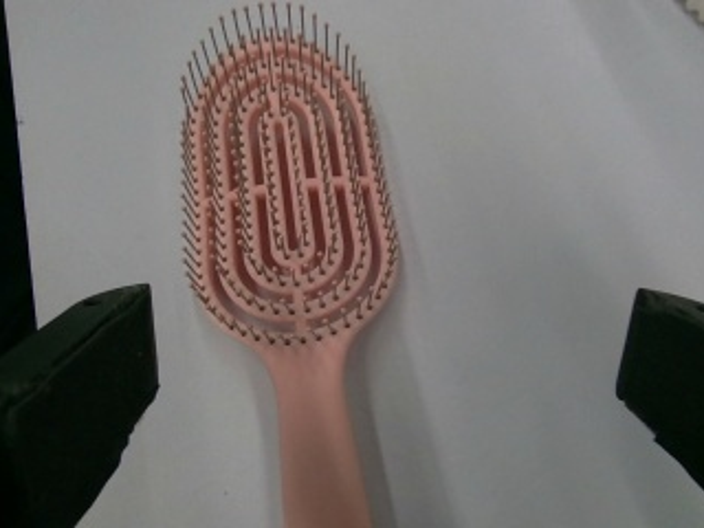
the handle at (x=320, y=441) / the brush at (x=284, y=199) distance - 8.1 centimetres.
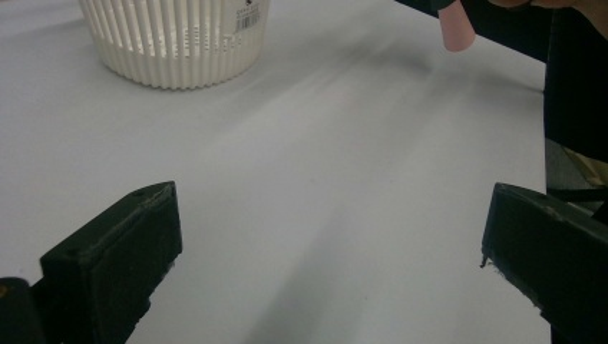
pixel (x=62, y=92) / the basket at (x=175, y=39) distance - 9.6 centimetres.
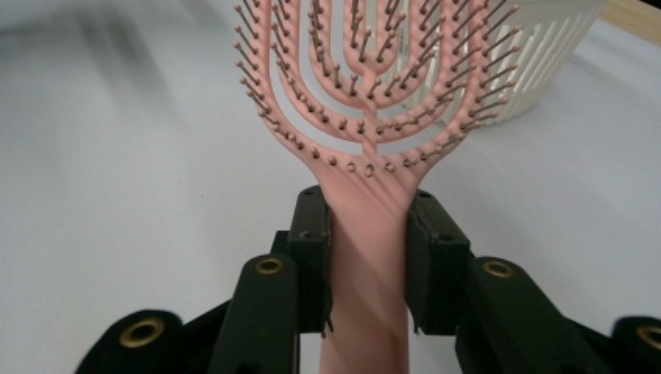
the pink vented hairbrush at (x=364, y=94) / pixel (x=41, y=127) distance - 30.3 centimetres.
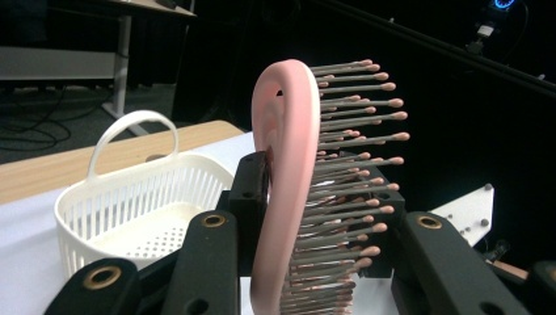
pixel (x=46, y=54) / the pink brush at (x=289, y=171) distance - 176.3 centimetres.
